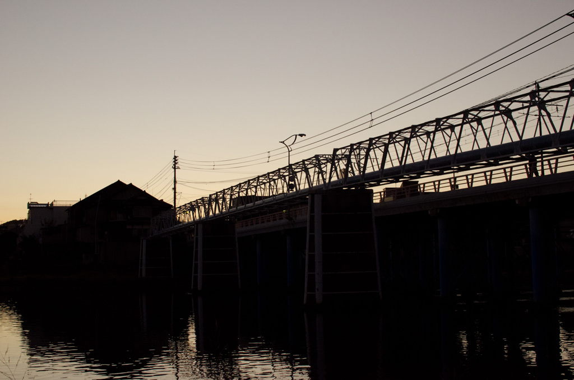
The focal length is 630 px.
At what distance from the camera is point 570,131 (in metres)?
34.0

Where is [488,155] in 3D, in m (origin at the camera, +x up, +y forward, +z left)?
(2.13, 38.81, -12.43)

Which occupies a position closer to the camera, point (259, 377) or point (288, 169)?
point (259, 377)

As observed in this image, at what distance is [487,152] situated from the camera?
38688 millimetres

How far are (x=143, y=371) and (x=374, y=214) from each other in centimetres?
2554

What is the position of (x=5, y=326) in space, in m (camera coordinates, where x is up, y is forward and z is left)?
(-8.87, 40.88, 18.30)

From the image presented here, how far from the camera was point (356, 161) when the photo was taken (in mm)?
48406

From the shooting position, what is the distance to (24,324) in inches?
1660

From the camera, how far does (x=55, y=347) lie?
1200 inches

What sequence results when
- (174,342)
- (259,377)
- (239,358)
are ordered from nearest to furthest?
1. (259,377)
2. (239,358)
3. (174,342)

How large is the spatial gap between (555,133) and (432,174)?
10.2 metres

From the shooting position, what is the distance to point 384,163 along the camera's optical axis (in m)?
45.6

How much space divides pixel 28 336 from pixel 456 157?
27.9 m

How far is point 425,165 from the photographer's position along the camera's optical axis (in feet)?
140

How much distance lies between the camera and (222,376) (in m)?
22.3

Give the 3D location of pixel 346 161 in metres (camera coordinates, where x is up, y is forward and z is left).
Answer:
(2.25, 49.00, -4.65)

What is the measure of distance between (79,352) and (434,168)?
25014 mm

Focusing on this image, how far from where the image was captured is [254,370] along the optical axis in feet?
77.8

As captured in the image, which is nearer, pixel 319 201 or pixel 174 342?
pixel 174 342

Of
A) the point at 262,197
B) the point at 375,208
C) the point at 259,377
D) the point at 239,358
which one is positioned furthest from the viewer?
the point at 262,197

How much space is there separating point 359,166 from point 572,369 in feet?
91.5

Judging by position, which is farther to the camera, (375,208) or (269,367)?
(375,208)

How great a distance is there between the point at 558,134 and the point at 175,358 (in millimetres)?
23310
